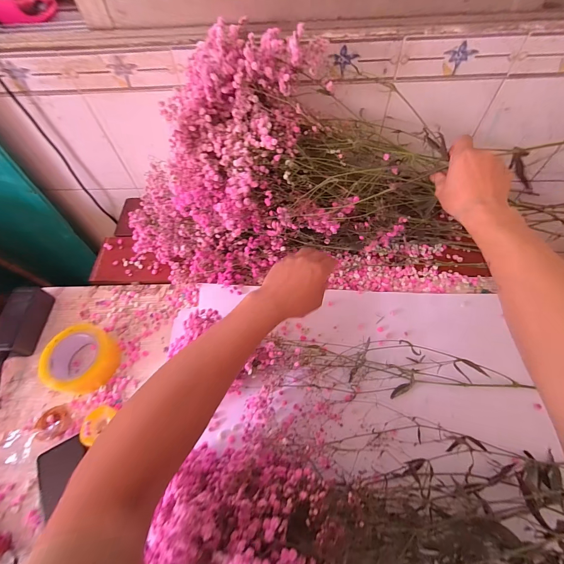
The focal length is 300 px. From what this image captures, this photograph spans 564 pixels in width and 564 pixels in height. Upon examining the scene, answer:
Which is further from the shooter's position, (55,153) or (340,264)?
(55,153)

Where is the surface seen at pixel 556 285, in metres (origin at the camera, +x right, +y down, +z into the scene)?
(0.254, 0.003, 0.277)

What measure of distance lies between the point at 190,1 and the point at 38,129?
1.430ft

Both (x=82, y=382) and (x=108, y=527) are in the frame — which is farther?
(x=82, y=382)

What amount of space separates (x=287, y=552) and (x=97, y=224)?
93.0 centimetres

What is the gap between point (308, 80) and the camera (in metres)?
0.499

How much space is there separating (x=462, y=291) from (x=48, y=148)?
966mm

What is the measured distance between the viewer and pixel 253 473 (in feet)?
1.367

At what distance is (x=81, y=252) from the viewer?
96.0 cm

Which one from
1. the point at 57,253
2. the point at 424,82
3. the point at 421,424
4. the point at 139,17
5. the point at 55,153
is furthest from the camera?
the point at 57,253

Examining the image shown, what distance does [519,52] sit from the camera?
51.7 centimetres

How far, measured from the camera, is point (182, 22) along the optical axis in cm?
50.4

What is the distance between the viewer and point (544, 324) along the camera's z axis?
0.279 metres

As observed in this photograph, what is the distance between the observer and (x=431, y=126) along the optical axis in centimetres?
61.5

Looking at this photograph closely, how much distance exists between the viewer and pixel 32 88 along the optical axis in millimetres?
583

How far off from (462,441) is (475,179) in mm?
378

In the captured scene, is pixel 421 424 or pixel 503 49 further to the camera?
pixel 503 49

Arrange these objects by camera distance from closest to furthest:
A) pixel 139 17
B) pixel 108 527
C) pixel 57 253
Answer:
pixel 108 527 < pixel 139 17 < pixel 57 253

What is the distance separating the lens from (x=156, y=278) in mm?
661

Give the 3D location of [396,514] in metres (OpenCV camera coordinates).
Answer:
(0.148, 0.300, 0.385)

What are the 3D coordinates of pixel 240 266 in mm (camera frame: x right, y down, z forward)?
(-85, -32, 606)

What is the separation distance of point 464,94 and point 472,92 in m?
0.014

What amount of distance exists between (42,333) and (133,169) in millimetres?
429
